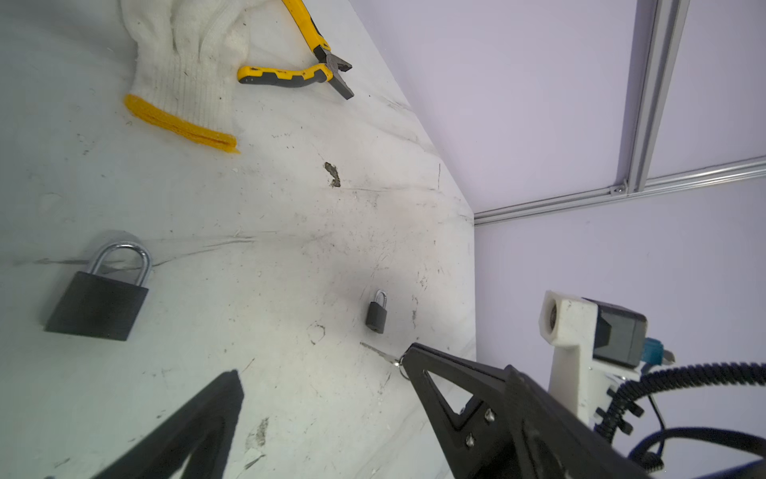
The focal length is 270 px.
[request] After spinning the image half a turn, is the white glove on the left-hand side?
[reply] no
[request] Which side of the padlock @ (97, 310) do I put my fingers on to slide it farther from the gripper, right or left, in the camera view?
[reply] right
